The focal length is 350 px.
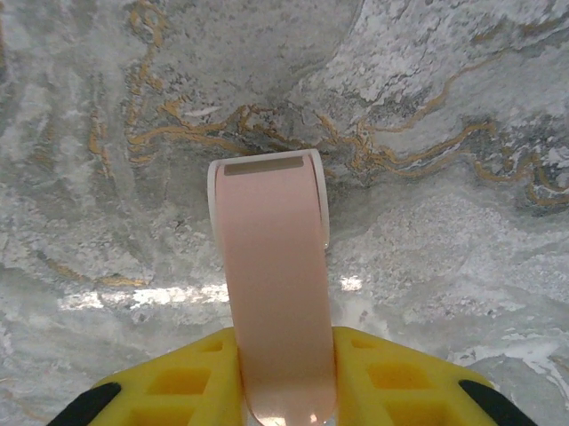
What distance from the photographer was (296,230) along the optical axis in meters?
0.07

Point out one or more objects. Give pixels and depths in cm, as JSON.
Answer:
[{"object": "stapler", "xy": [271, 267], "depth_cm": 7.5}]

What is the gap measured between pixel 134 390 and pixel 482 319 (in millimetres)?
131

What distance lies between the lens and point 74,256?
12.2 centimetres

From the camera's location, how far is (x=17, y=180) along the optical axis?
0.11 metres

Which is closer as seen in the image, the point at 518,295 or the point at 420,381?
the point at 420,381

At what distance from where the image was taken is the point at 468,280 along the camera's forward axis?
0.430 feet

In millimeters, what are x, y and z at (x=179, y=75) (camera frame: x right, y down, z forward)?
(-32, -41, 103)

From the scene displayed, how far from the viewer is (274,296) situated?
76 millimetres

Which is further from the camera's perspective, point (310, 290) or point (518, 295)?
point (518, 295)

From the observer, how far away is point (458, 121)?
4.35 inches

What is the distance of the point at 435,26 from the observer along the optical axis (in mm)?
101

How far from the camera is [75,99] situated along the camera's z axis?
0.10m

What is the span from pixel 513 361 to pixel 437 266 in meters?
0.06

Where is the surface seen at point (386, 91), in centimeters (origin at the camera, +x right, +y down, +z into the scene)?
(3.1, -3.8, 10.7)

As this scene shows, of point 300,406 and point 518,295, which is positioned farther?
point 518,295

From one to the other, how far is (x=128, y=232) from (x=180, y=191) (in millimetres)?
25

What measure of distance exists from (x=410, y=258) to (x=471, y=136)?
0.05m
